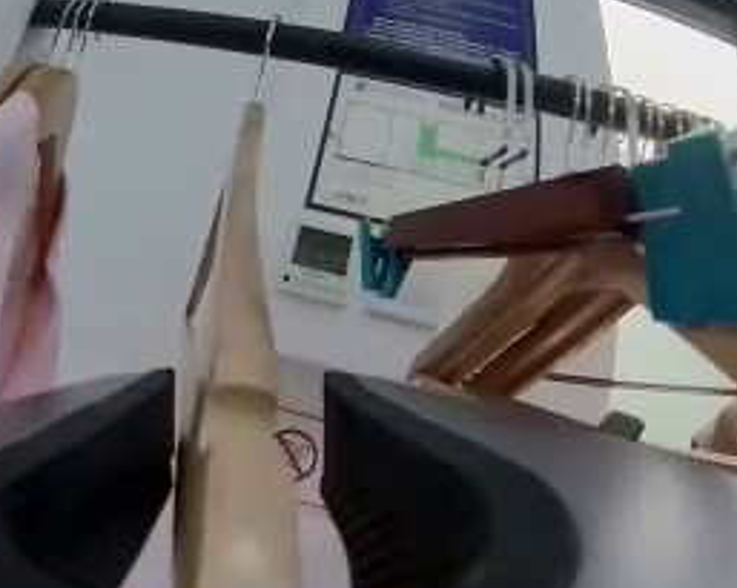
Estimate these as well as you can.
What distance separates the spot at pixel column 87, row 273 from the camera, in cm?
Approximately 48.5 cm

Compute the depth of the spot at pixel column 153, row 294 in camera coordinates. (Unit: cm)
Approximately 50.2 cm

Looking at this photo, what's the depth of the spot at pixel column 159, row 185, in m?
Approximately 0.511 m

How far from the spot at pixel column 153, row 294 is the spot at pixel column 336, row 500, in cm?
Approximately 45.9 cm

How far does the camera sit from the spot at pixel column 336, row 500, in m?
Approximately 0.125 m

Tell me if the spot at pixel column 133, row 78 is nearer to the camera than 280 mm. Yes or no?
No

